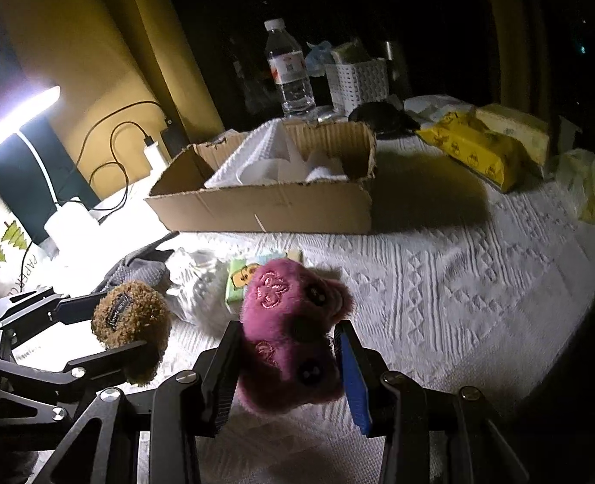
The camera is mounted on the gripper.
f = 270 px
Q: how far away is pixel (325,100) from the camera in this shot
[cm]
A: 55.9
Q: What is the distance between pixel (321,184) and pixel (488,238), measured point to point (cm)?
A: 17.5
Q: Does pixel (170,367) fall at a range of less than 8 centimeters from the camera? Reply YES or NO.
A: NO
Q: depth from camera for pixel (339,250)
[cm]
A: 24.9
